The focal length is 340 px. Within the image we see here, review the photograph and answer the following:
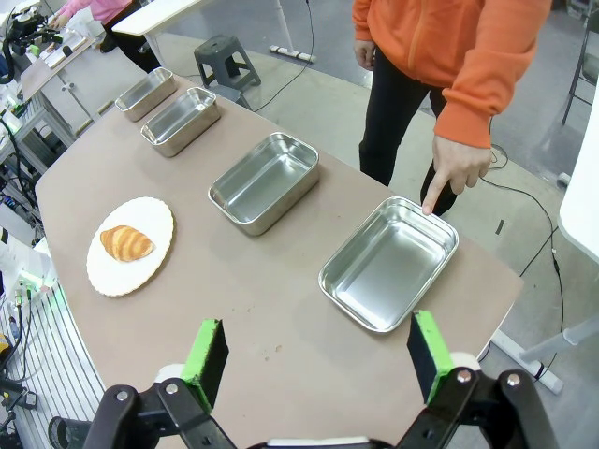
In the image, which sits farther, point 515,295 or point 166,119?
point 166,119

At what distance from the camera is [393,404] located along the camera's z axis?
38.8cm

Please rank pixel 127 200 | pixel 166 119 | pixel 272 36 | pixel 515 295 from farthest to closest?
pixel 272 36 → pixel 166 119 → pixel 127 200 → pixel 515 295

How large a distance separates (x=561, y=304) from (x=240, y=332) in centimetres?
140.3

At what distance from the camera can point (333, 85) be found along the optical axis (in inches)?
85.39

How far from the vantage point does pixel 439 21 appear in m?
0.59

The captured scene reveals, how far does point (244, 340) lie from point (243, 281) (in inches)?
3.82

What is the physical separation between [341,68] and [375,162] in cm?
140.7

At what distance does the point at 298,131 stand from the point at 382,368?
1.78 meters

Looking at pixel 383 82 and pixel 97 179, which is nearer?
pixel 97 179

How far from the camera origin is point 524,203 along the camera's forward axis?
141.3cm

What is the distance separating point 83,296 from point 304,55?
2.37 meters

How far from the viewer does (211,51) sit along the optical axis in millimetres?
1997

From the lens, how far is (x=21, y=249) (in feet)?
2.51

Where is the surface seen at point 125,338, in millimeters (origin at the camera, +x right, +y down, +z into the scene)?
(-309, 190, 524)

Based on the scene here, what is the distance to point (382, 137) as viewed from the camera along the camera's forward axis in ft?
3.53

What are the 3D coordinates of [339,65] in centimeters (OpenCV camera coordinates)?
(29.0, -123.1, 227.6)

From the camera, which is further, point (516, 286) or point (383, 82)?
point (383, 82)

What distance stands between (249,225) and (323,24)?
2838mm

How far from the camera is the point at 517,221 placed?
4.535 feet

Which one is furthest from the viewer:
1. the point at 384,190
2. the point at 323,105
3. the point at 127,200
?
the point at 323,105

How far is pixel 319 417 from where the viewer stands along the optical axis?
1.315 ft

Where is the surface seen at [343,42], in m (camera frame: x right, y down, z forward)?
(0.356, -1.531, 2.425)
